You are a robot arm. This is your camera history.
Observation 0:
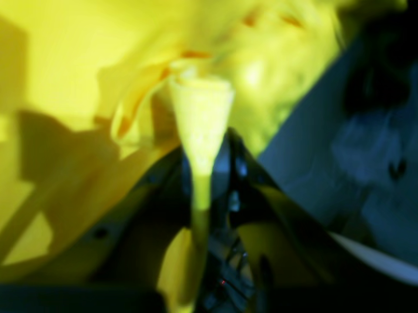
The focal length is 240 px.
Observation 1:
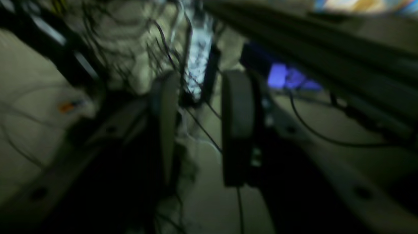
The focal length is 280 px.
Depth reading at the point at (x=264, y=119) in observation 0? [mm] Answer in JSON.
{"result_mm": 216}
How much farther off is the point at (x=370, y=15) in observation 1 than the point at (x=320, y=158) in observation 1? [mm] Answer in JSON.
{"result_mm": 109}
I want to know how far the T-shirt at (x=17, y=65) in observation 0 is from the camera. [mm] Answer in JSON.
{"result_mm": 110}
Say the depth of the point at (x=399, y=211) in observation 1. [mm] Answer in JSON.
{"result_mm": 56}
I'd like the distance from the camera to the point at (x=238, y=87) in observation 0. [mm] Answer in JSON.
{"result_mm": 194}
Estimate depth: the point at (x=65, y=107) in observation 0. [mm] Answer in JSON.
{"result_mm": 123}
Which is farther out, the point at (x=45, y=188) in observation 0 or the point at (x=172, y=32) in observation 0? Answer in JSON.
{"result": "point at (x=172, y=32) in observation 0"}
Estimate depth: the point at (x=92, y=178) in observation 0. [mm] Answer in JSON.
{"result_mm": 136}
